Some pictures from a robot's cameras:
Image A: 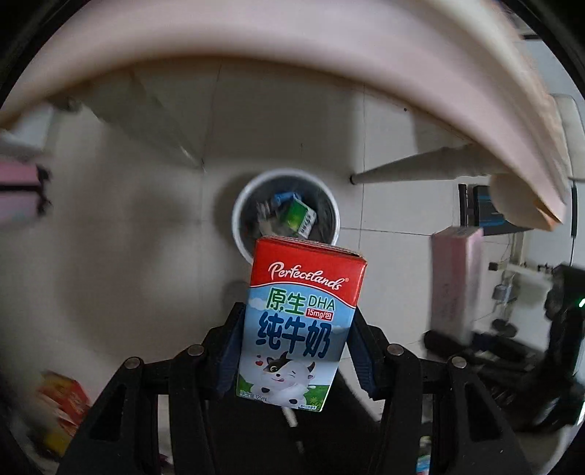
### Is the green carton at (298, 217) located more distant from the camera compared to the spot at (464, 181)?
No.

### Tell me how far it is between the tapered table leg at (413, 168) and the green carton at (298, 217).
308 mm.

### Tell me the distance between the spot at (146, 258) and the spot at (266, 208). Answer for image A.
426 mm.

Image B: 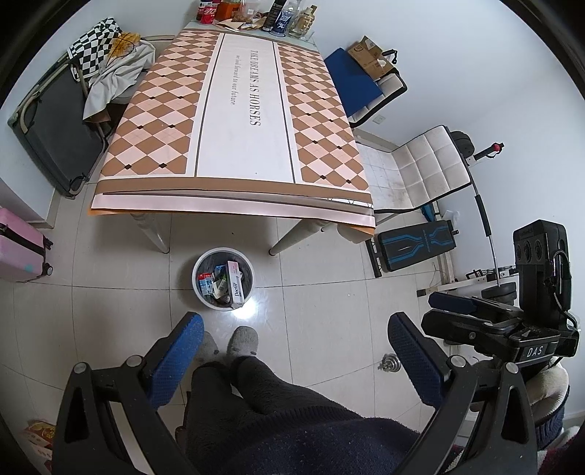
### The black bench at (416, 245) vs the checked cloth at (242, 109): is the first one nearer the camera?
No.

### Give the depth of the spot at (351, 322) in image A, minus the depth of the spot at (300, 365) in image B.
-858 mm.

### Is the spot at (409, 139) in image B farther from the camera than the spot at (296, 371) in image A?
Yes.

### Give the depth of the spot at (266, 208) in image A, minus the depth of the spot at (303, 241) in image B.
-545 mm.

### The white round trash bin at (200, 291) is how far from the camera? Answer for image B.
765 mm.

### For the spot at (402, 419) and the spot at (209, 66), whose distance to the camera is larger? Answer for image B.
The spot at (402, 419).

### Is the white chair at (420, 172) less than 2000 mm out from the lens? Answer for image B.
Yes.

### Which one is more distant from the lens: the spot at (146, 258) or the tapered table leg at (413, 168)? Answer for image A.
The spot at (146, 258).

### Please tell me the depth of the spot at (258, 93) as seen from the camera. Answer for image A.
600 mm.

